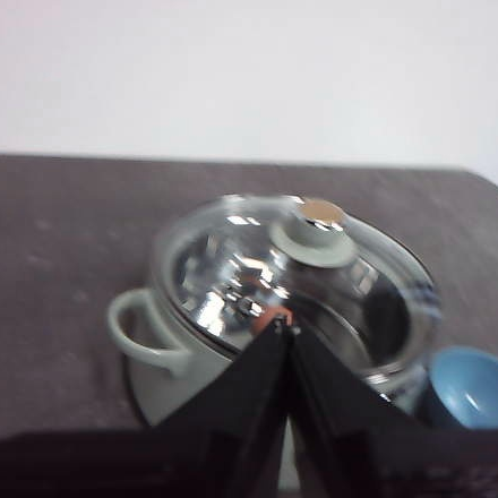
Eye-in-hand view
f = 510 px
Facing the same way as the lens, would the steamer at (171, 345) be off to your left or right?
Left.
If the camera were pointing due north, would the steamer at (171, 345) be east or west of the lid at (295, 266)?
West.
